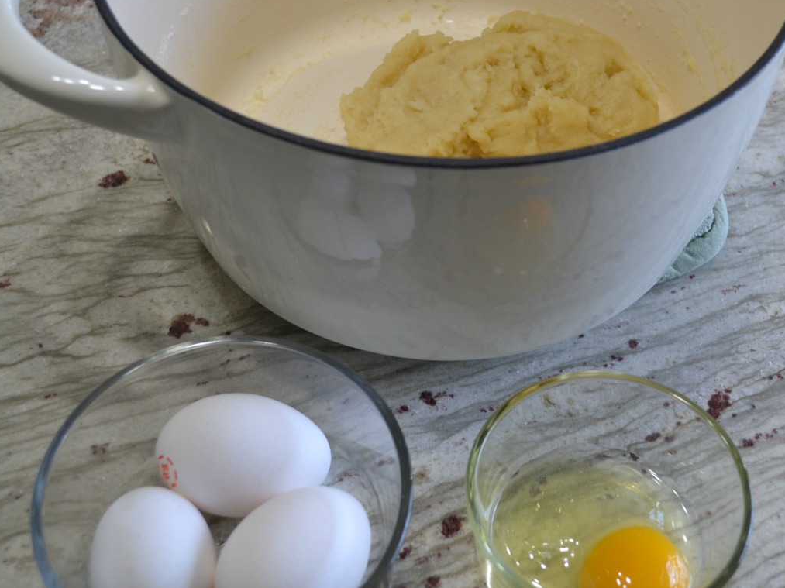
Determine the physical width of the white egg at column 240, row 451. Tell me briefly. -> 40mm
Please, the length of the white egg at column 240, row 451? Tell me briefly. -> Around 56mm, longest side.
